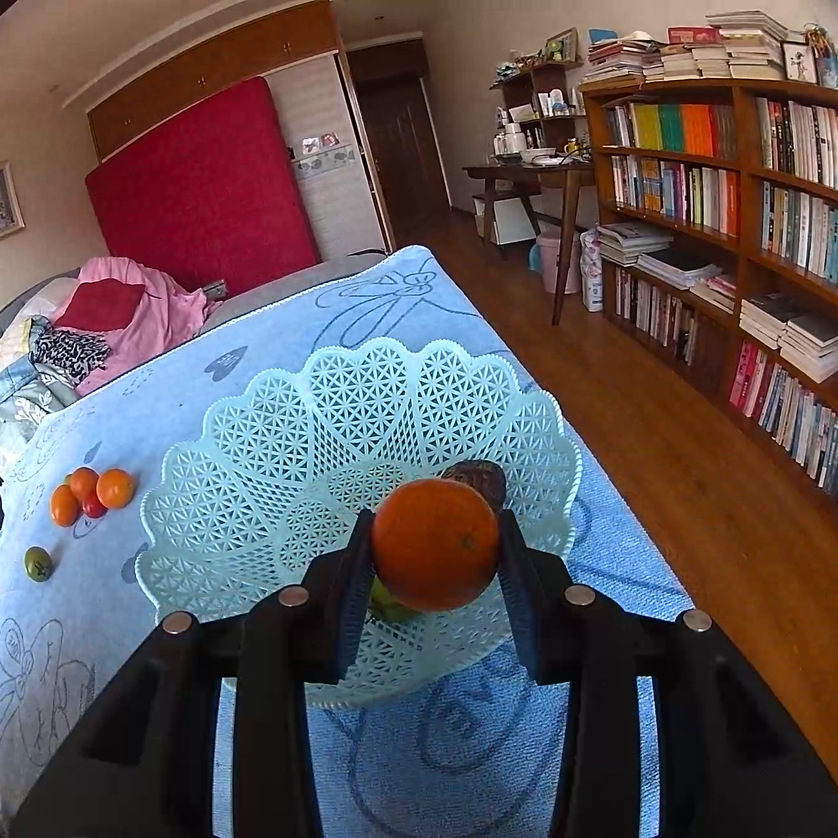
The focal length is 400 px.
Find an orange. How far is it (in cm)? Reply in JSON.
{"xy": [436, 530], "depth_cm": 9.9}
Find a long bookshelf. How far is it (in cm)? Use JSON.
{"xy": [747, 260], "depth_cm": 79.9}
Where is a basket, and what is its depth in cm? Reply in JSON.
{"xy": [278, 476], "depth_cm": 23.5}
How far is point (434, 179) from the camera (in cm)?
473.0
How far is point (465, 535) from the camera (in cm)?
10.0
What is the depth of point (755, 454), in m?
0.940
